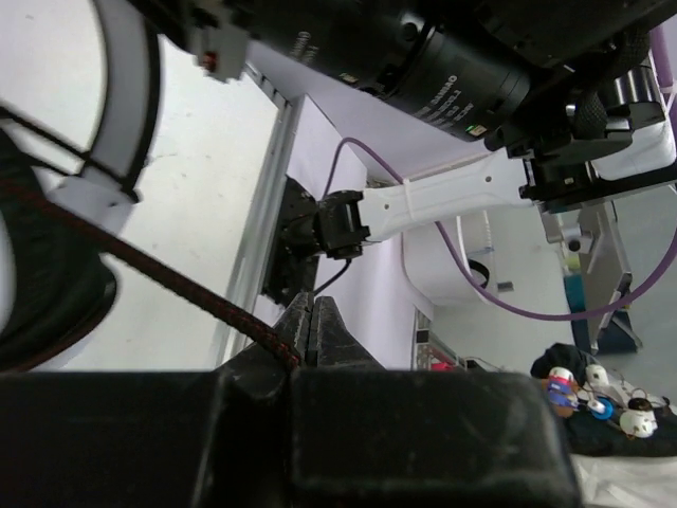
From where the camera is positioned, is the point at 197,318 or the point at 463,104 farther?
the point at 197,318

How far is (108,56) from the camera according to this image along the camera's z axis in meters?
0.212

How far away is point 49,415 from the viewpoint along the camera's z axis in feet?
0.108

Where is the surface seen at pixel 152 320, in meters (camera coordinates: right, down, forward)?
(-0.181, 0.063, 0.422)

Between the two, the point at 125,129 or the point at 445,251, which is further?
the point at 445,251

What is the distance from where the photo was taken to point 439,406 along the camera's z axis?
3.3 centimetres

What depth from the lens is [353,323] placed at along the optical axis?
2.448 feet

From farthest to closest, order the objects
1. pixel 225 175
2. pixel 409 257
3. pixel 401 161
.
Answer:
pixel 409 257
pixel 401 161
pixel 225 175

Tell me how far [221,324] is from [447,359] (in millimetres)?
696

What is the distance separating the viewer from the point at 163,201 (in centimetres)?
46.0

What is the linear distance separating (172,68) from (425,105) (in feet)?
1.459

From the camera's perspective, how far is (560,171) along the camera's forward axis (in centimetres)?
41.6

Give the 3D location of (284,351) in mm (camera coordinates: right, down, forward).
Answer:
(-10, 20, 90)

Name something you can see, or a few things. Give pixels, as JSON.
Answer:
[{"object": "cord", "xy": [159, 275]}]

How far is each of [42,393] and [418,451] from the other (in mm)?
31

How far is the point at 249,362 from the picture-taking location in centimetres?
8.6

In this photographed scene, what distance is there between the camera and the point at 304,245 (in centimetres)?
60.0

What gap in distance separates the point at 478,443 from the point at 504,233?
2.556m
